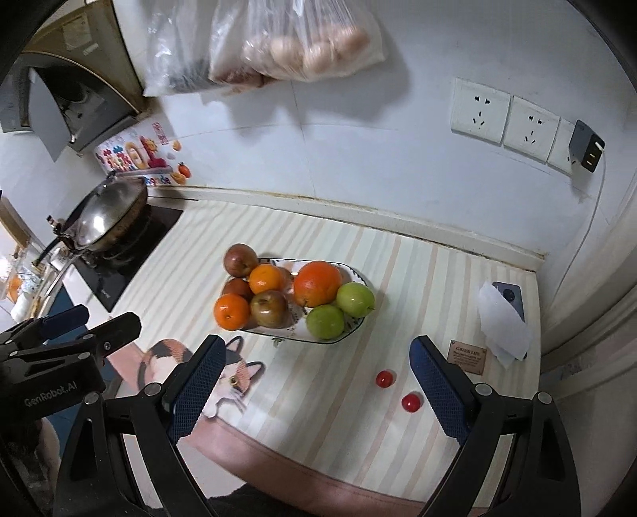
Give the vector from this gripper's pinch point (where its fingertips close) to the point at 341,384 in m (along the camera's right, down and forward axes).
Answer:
(0.037, 0.141, 0.221)

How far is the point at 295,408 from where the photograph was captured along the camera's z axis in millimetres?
337

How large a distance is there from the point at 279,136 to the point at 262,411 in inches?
19.77

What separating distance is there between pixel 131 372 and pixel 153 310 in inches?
6.36

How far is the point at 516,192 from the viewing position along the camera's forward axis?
0.306 meters

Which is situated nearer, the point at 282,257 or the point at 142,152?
the point at 282,257

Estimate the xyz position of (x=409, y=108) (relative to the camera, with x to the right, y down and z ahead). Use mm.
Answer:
(141, -245, 295)

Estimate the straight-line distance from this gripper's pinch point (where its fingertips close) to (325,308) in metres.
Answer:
0.239

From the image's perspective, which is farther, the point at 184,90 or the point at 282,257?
the point at 282,257

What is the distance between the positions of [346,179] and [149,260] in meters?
0.577

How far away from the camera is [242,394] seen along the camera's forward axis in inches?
14.10

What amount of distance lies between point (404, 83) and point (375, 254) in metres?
0.326

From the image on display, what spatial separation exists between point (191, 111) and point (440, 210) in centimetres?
59.8

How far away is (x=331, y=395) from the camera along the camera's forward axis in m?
0.342

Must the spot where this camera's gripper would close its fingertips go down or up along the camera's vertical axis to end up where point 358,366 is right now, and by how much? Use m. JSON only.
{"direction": "down", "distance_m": 0.115}

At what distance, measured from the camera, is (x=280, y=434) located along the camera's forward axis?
0.312 m

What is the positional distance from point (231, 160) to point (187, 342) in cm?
43.3

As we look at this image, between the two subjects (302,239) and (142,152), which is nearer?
(302,239)

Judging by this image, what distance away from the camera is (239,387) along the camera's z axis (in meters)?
0.366

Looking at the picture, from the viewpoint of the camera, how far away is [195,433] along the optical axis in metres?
0.318

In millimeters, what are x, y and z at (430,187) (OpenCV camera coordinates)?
(207, -150, 398)

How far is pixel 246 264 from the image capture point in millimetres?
431

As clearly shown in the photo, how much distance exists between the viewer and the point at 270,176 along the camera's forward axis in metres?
0.542

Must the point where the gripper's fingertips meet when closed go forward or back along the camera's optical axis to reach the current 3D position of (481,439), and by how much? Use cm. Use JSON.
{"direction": "back", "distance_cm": 8.4}

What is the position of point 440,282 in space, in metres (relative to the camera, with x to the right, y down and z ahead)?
(0.233, 0.025, 0.425)

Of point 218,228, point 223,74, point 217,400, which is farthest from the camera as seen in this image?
point 218,228

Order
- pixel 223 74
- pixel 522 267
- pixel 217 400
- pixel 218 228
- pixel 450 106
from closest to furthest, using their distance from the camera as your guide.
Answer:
1. pixel 223 74
2. pixel 450 106
3. pixel 217 400
4. pixel 522 267
5. pixel 218 228
